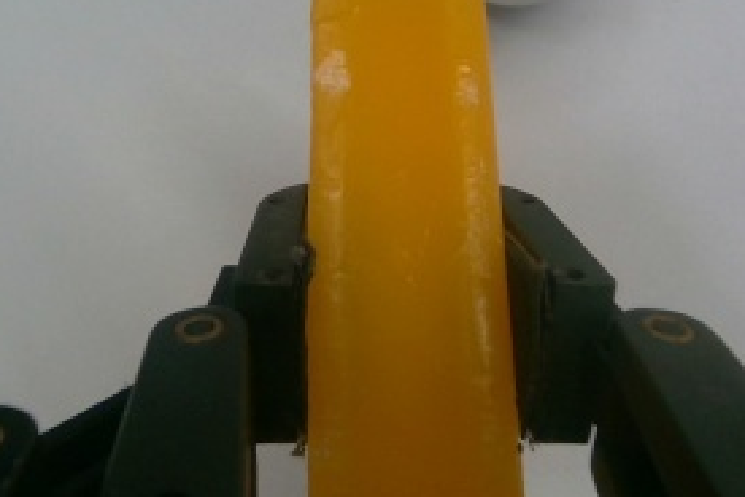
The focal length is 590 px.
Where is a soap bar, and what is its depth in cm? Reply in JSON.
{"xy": [414, 422], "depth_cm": 7.6}
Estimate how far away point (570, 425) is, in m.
0.079
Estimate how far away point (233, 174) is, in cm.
22.1
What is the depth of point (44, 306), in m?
0.211
